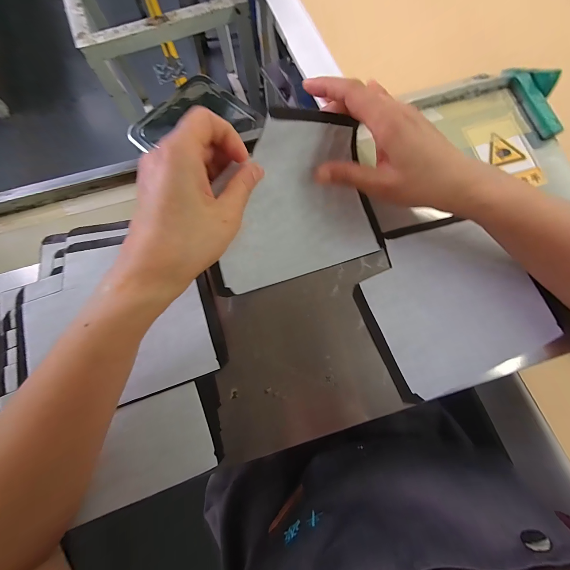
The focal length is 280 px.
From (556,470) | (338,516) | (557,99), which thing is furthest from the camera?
(557,99)

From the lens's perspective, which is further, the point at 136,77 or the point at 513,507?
the point at 136,77

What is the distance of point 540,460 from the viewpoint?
0.35 meters

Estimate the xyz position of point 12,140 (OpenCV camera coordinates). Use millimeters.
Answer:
(-1426, -759, 1455)

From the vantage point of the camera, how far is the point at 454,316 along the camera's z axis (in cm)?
25.5

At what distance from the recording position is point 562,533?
6.57 inches

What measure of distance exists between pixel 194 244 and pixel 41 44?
233.7 cm

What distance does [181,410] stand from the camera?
9.19 inches

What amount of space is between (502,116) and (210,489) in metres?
0.67

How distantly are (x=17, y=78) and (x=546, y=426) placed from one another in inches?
97.22

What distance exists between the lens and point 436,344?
250 mm

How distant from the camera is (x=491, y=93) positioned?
307mm

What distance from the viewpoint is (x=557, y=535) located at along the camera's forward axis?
0.548 feet

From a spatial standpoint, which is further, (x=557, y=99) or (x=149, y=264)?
(x=557, y=99)

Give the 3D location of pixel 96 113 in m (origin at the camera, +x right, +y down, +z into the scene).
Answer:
(-1.184, -1.082, 1.733)

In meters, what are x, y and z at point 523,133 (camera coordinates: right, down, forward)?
(0.259, -0.165, 0.290)

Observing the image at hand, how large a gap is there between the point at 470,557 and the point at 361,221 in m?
0.25

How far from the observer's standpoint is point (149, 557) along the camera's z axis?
41.5 cm

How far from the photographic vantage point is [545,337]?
0.25 m

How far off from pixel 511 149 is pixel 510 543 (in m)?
0.34

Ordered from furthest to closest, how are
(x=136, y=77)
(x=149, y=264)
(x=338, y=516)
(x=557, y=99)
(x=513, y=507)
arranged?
(x=136, y=77) > (x=557, y=99) > (x=338, y=516) > (x=513, y=507) > (x=149, y=264)

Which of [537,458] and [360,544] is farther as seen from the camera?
[537,458]

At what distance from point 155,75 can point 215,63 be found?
51.4cm
